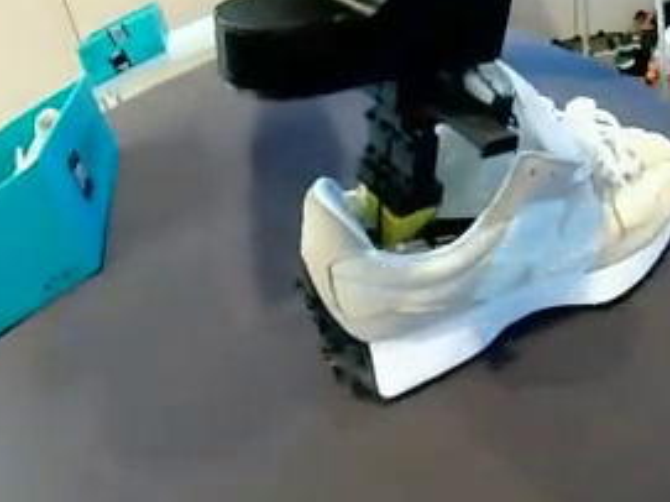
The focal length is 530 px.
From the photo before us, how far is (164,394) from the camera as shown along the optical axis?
14.10 inches

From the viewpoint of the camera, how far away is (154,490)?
0.975 feet

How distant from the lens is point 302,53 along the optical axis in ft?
0.57

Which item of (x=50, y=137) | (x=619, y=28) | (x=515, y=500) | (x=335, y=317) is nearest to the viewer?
(x=515, y=500)

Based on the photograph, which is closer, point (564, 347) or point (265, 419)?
point (564, 347)

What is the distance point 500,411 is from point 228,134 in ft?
1.76

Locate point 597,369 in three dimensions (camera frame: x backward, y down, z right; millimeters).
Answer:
(-270, 67, 151)

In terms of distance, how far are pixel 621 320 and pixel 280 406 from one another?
224 millimetres

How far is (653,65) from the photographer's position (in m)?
2.18

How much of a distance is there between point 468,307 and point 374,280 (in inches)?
2.28

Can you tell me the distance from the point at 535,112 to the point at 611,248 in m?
0.10

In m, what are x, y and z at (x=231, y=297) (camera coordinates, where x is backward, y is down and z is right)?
(-0.416, 0.035, -0.084)

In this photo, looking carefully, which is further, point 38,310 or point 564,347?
point 38,310

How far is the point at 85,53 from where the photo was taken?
59.50 inches

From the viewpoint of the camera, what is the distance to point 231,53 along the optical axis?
0.18 meters

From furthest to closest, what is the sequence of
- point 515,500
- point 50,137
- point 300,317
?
point 50,137 → point 300,317 → point 515,500

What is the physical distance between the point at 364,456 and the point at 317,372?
72 millimetres

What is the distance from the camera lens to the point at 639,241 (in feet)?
0.97

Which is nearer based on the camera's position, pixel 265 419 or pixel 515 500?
pixel 515 500

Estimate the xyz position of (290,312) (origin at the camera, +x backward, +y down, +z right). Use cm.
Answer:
(-38.2, 4.4, -3.3)

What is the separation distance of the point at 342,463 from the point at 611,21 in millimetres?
2916

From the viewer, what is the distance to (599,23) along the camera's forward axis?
94.37 inches

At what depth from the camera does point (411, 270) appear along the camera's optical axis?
0.26m
